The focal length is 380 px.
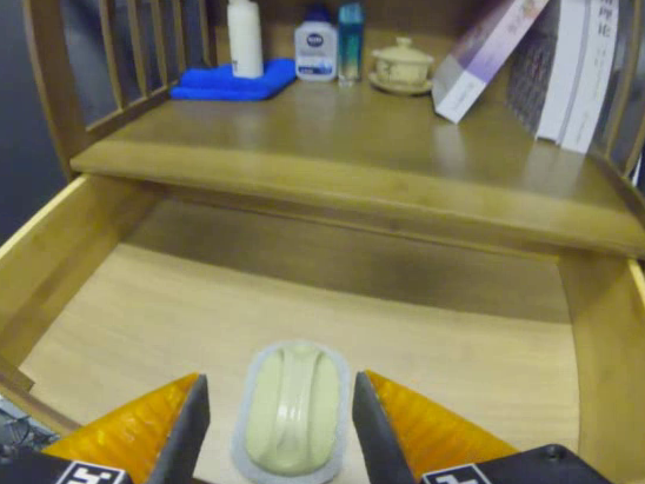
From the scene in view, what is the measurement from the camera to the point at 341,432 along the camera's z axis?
0.238 metres

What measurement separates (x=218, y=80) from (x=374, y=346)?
1.292 ft

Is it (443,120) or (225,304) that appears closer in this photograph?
(225,304)

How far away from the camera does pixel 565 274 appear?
34.9 centimetres

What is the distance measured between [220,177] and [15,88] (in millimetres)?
977

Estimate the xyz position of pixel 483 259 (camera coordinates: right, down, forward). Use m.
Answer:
(0.173, 0.023, 0.383)

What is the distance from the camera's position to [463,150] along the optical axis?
33.2cm

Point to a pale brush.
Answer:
(293,412)

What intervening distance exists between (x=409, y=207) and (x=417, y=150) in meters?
0.103

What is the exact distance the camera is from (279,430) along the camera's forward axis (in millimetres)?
222

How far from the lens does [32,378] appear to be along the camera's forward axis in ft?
0.781

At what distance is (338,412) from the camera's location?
24.7 centimetres

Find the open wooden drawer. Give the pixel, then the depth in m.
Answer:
(418, 331), 0.315 m

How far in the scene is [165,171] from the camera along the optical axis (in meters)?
0.285

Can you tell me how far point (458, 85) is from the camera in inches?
14.18

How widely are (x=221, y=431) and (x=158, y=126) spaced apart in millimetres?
345

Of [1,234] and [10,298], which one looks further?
[1,234]

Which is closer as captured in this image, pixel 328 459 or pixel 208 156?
pixel 328 459

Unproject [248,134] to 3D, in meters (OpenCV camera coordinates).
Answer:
(-0.069, -0.117, 0.344)
